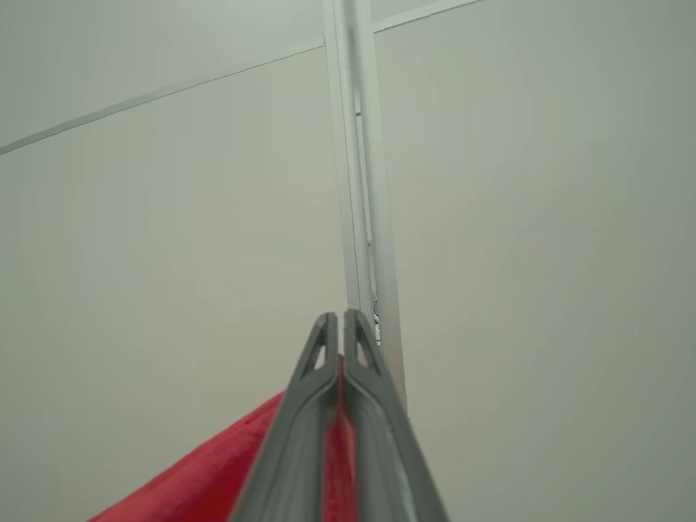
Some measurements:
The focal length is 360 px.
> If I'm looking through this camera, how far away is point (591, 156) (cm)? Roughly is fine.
Point (591, 156) is at a depth of 45 cm.
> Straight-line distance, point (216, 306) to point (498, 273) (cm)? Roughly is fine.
Taking depth into account, point (216, 306) and point (498, 273) are 44 cm apart.
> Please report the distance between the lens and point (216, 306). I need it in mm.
Measured from the camera, point (216, 306) is 603 mm away.
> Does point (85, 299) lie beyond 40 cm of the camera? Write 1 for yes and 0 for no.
1
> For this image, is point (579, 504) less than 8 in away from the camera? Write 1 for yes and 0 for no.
0
